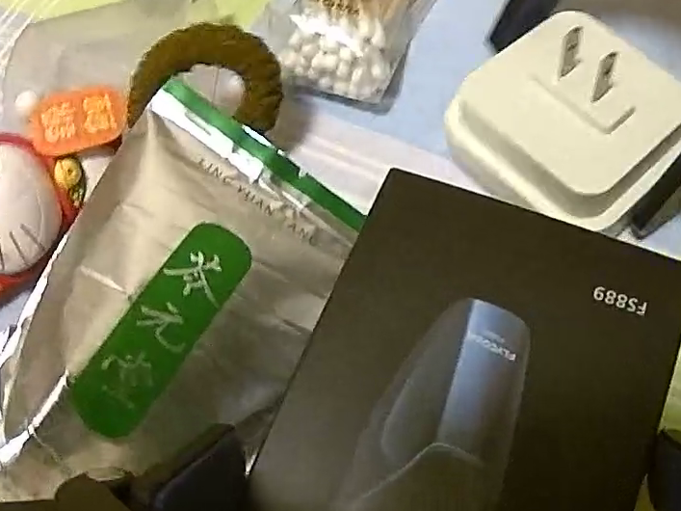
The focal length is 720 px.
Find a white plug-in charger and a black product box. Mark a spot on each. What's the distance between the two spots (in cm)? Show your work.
White plug-in charger: at (565, 124), depth ≈ 20.4 cm
Black product box: at (448, 472), depth ≈ 14.4 cm
Offset across the image ≈ 9.0 cm
Depth offset = 20.4 - 14.4 = 6.0 cm
Straight-line distance = sqrt(offset across the image^2 + depth offset^2) = sqrt(9.0^2 + 6.0^2) = 10.8 cm
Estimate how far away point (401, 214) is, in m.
0.17
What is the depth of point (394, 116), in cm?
23.8
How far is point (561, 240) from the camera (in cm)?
16.8
